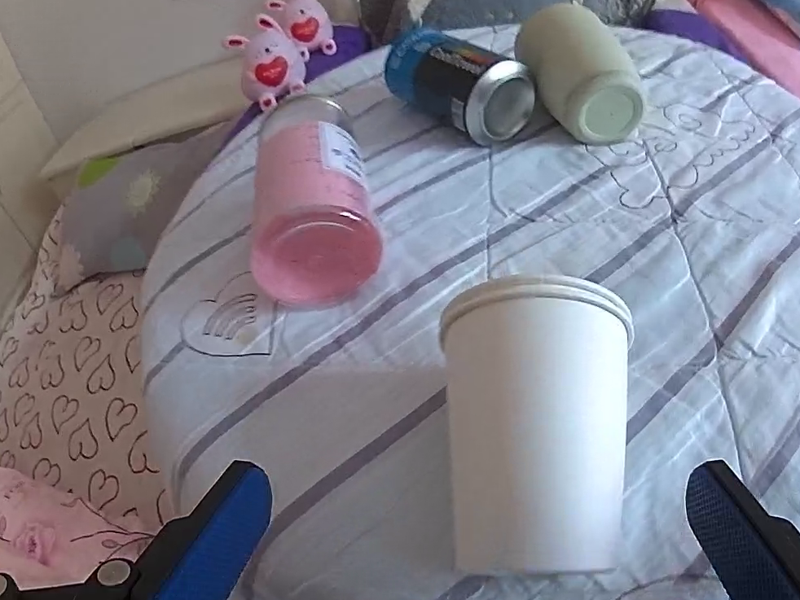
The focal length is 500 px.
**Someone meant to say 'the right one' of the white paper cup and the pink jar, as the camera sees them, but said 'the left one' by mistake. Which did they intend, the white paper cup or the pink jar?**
the white paper cup

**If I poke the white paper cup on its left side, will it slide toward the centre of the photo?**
no

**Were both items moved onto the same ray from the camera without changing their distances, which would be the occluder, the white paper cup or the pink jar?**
the white paper cup

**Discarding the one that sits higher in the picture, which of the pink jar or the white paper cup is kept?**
the white paper cup

